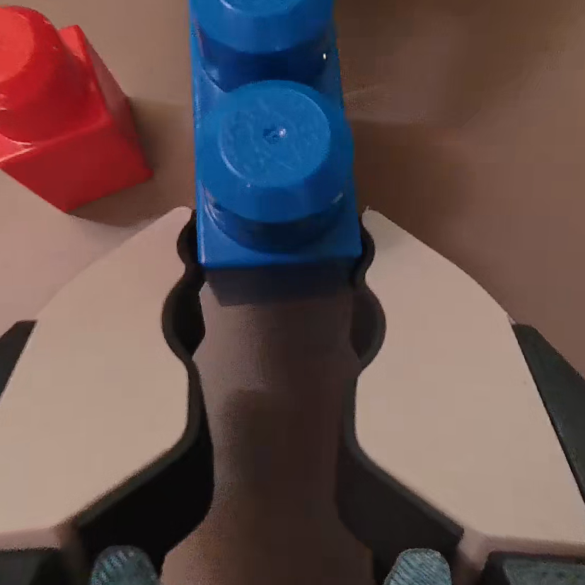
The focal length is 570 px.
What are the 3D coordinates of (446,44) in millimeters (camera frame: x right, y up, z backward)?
(48, 80, -179)

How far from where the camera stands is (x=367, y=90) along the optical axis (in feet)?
0.582

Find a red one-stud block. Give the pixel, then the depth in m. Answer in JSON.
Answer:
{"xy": [49, 110], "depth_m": 0.129}

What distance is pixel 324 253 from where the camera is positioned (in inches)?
4.27

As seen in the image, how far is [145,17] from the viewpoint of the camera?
18.5cm

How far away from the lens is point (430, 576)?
60mm

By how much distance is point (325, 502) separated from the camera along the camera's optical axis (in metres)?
0.159

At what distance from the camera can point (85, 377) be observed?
0.081m

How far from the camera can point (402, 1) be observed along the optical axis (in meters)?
0.182

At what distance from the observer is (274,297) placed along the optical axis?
0.132 m

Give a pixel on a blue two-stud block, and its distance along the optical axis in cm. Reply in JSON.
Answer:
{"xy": [266, 140], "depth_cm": 9.3}
